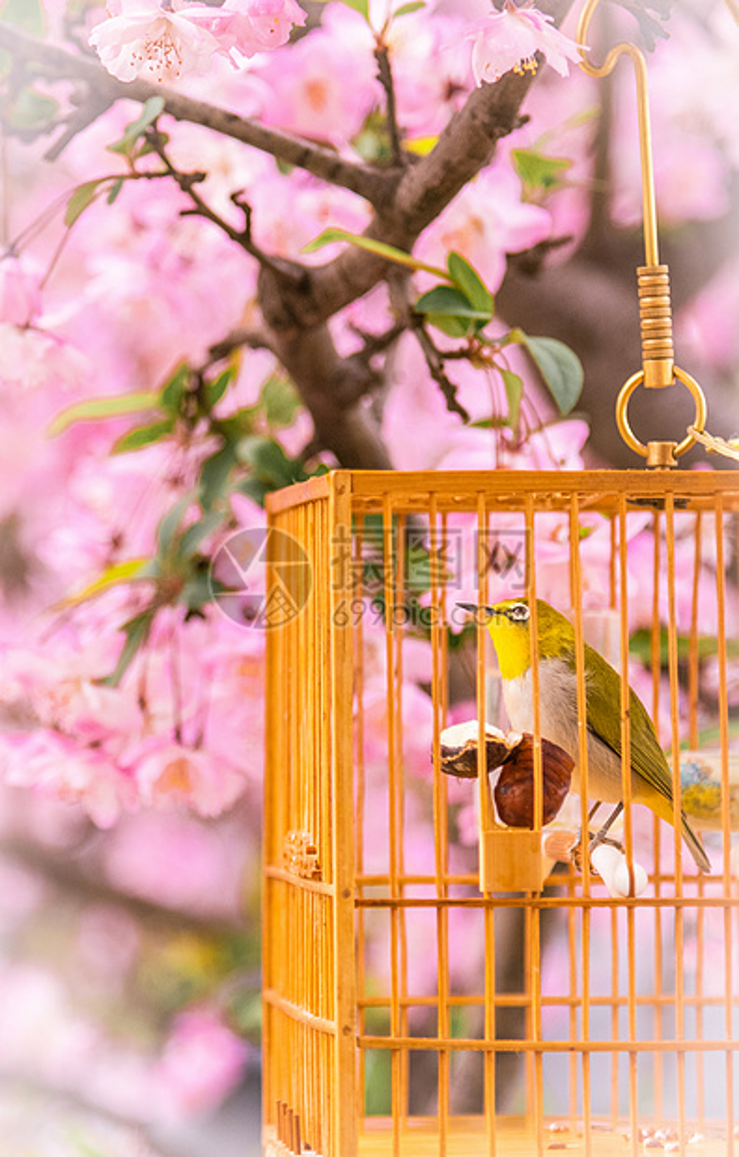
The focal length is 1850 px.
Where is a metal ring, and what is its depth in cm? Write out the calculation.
Position in the image: (626, 420)
Opposite edges: (616, 417), (706, 407)
Apparent size = √((706 - 616)² + (417 - 407)²) = 91 px
Real size ≈ 2.6 cm
Distance = focal length · real size / apparent size = 1850 · 2.6 / 91 = 52.9 cm
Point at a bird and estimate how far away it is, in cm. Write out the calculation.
Position in the image: (596, 711)
Opposite edges: (471, 603), (710, 870)
Apparent size = √((710 - 471)² + (870 - 603)²) = 358 px
Real size ≈ 10.3 cm
Distance = focal length · real size / apparent size = 1850 · 10.3 / 358 = 53.2 cm
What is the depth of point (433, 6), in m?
0.639
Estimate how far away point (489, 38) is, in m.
0.569
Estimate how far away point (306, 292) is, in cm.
64.1
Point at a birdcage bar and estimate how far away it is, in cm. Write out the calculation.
Position in the image: (441, 814)
Opposite edges: (435, 501), (441, 1156)
Apparent size = √((441 - 435)² + (1156 - 501)²) = 655 px
Real size ≈ 18.0 cm
Distance = focal length · real size / apparent size = 1850 · 18.0 / 655 = 50.8 cm
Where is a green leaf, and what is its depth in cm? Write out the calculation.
Position in the image: (372, 249)
Opposite edges: (308, 241), (448, 275)
Apparent size = √((448 - 308)² + (275 - 241)²) = 144 px
Real size ≈ 4.9 cm
Distance = focal length · real size / apparent size = 1850 · 4.9 / 144 = 63.0 cm
